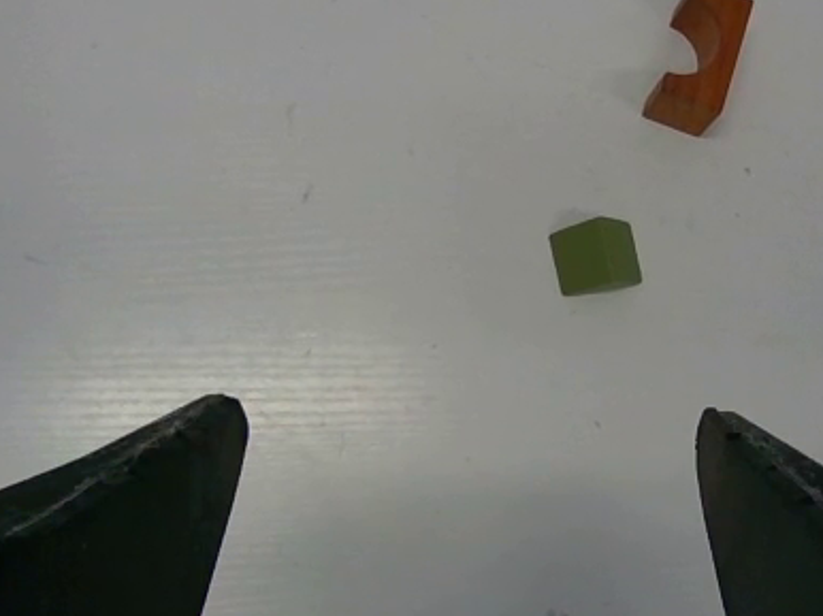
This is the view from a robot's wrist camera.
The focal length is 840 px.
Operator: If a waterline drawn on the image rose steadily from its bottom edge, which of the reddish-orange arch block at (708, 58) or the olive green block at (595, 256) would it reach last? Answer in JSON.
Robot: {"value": "the reddish-orange arch block"}
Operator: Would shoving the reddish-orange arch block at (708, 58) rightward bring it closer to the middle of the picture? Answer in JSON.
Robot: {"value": "no"}
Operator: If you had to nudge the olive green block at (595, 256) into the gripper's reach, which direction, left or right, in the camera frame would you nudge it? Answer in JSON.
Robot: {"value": "left"}
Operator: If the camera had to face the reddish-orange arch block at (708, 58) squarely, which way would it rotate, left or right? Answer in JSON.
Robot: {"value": "right"}
